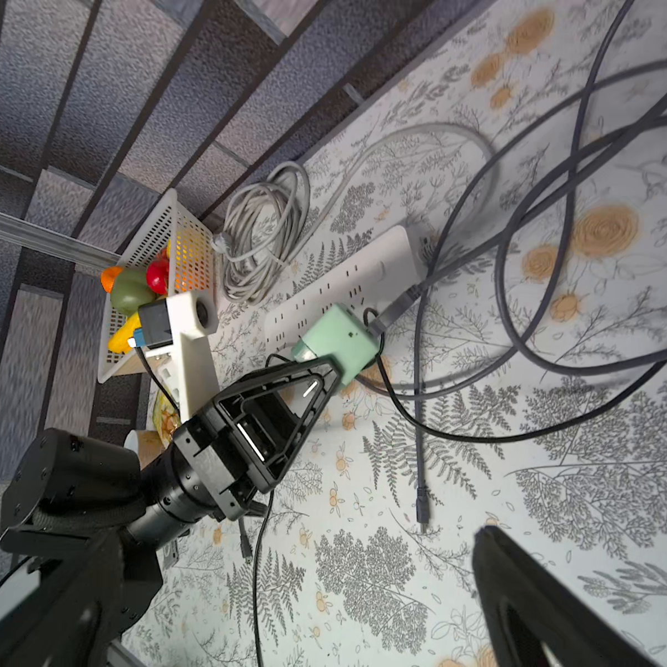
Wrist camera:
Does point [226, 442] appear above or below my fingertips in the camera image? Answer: Above
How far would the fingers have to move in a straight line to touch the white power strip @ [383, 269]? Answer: 31.7 centimetres
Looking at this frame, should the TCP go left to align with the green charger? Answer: No
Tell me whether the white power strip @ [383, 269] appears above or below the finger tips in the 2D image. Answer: Above
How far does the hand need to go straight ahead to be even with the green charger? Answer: 14.7 centimetres
